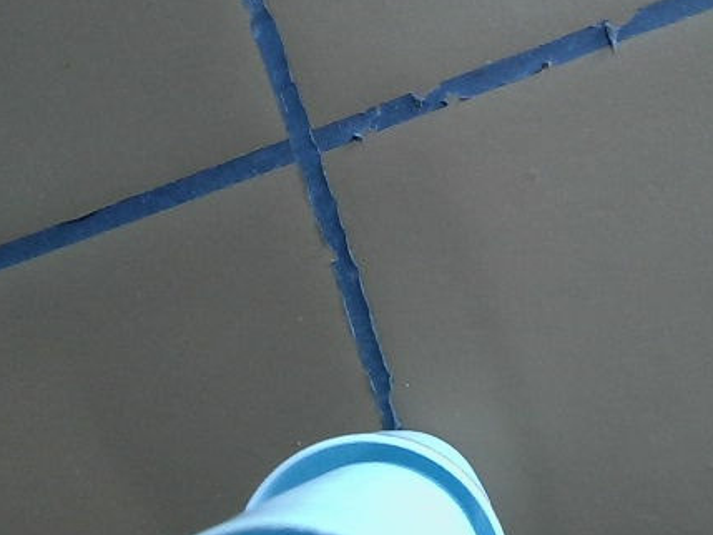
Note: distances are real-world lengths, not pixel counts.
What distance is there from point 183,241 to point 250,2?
10.0 centimetres

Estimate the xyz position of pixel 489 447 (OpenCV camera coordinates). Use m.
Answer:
(0.050, 0.068, 0.286)

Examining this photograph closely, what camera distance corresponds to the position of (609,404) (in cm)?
27.9

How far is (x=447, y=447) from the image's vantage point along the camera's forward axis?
0.285 metres

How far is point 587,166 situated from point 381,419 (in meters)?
0.124

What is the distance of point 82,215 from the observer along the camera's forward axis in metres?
0.322

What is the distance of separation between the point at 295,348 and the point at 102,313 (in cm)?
8.1

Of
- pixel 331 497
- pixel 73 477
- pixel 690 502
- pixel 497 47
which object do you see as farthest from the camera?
pixel 73 477

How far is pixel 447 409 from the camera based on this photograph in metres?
0.289

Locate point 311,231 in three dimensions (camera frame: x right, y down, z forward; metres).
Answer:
(-0.017, -0.014, 0.304)

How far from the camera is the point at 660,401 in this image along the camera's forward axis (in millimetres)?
275

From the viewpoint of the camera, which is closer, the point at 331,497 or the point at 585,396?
the point at 331,497

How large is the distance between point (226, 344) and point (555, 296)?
12.9cm

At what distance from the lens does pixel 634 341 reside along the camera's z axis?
10.97 inches

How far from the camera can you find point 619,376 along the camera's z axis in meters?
0.279

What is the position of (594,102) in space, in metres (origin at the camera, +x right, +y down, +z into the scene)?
(0.090, -0.063, 0.287)

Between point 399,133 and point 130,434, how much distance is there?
0.524 feet

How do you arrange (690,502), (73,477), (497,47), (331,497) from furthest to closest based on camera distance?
(73,477) → (497,47) → (690,502) → (331,497)

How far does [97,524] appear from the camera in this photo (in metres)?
0.312

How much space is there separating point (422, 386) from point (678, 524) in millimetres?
105

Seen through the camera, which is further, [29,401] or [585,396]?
[29,401]

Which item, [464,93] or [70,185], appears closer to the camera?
[464,93]

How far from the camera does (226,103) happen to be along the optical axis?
0.314 meters
